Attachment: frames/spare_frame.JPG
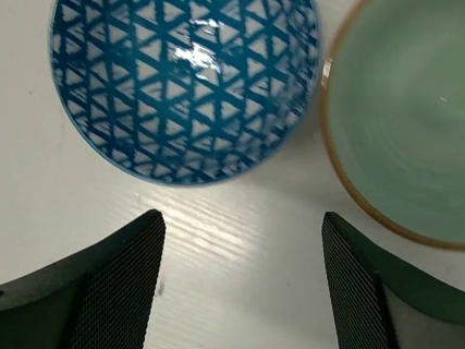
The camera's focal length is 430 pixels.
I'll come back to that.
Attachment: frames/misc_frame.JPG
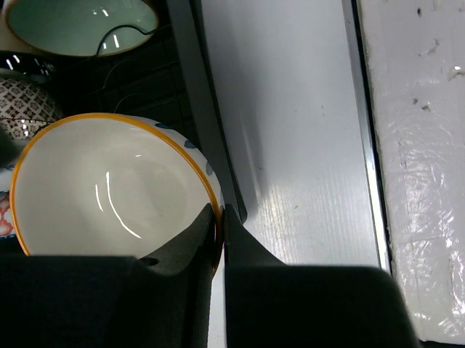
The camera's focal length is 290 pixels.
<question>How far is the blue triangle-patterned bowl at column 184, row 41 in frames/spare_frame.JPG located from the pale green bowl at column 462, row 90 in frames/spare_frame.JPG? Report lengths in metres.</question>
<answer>0.138</answer>
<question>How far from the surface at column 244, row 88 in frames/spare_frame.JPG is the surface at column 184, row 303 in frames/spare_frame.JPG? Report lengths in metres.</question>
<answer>0.134</answer>
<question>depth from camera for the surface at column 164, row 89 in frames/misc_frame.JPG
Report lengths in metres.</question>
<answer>0.311</answer>
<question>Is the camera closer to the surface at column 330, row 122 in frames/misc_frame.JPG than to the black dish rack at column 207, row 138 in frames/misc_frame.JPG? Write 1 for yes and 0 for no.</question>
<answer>0</answer>
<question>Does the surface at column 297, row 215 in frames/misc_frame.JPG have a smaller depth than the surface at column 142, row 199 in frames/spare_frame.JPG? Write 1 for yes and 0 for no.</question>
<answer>0</answer>
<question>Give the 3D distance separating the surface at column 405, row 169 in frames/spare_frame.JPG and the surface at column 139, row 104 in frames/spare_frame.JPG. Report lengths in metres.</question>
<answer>0.137</answer>
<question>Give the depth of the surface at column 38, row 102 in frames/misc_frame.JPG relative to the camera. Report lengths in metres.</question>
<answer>0.271</answer>
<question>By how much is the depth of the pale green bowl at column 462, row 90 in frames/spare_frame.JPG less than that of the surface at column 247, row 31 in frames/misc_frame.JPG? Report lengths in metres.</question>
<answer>0.118</answer>
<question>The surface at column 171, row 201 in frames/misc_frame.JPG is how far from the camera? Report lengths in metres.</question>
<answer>0.174</answer>
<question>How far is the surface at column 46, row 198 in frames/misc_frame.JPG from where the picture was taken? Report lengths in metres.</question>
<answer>0.157</answer>
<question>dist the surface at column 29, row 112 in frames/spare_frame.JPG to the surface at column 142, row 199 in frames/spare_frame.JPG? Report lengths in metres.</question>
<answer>0.086</answer>
